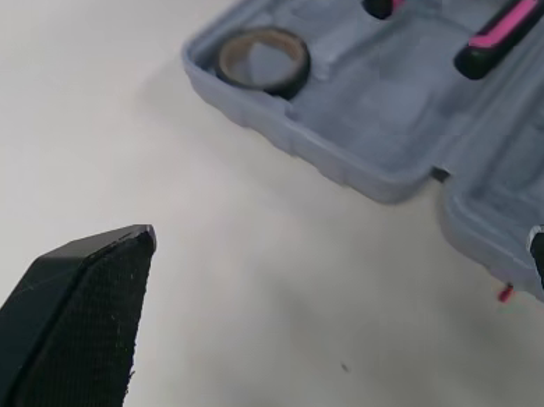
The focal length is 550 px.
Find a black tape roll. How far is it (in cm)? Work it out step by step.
Position in the image: (236, 48)
Endpoints: (219, 47), (309, 70)
Size in the image = √((309 − 219)² + (70 − 47)²) = 93 px
Actual size ≈ 4.4 cm
Depth = focal length × actual size / size in the image = 550 × 4.4 / 93 = 26.0 cm
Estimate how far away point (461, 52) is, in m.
0.167
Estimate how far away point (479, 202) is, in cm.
20.7
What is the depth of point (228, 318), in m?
0.191
